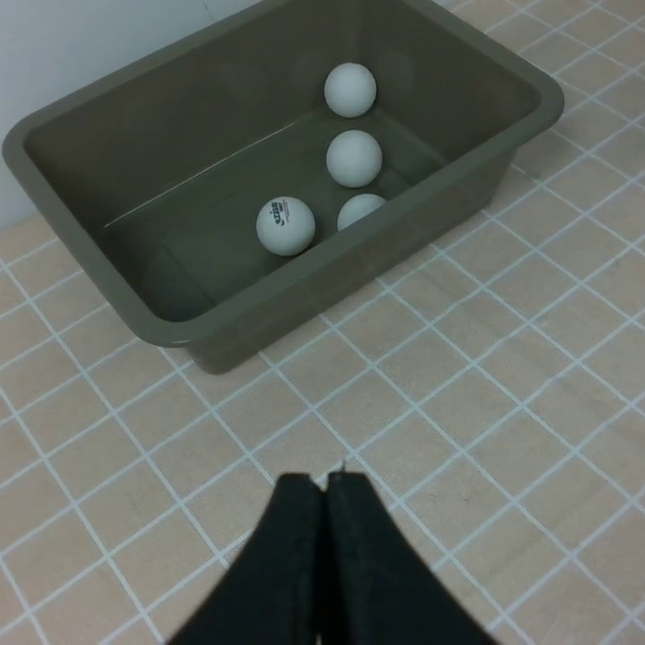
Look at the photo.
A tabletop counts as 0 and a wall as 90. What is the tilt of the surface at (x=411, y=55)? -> 80°
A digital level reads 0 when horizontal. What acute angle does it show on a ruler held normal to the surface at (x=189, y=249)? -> 89°
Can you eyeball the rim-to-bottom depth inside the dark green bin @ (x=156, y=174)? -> 0.092 meters
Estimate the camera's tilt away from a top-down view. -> 38°
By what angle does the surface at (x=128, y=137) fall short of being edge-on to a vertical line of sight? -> 8°
